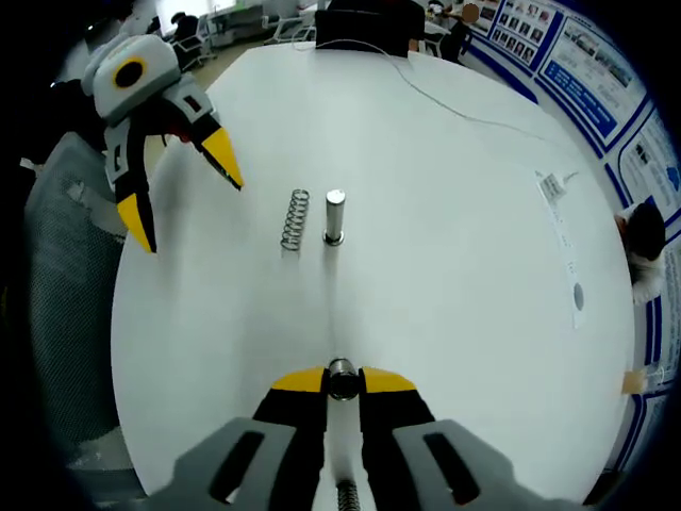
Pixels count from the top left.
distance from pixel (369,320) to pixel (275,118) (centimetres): 26
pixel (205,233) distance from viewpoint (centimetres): 17
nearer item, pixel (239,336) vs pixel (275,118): pixel (239,336)
